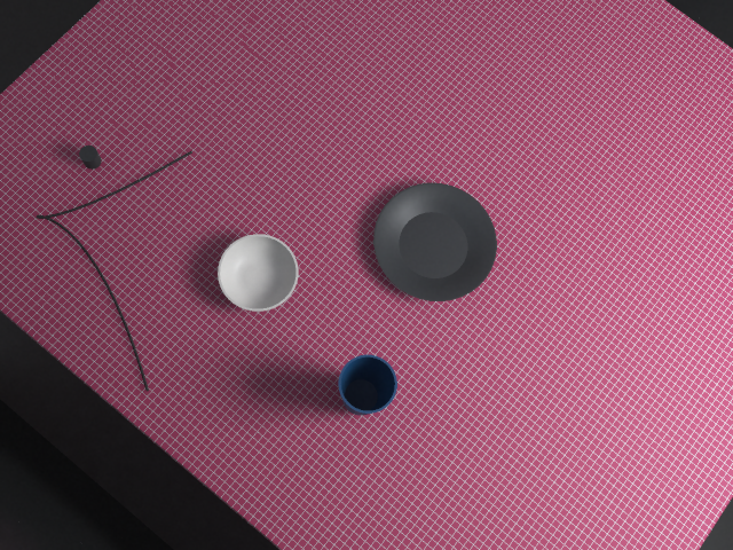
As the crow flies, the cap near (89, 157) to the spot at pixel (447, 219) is 499 millimeters.
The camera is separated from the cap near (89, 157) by 1184 millimeters.
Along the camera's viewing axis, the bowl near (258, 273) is 1185 millimeters out.
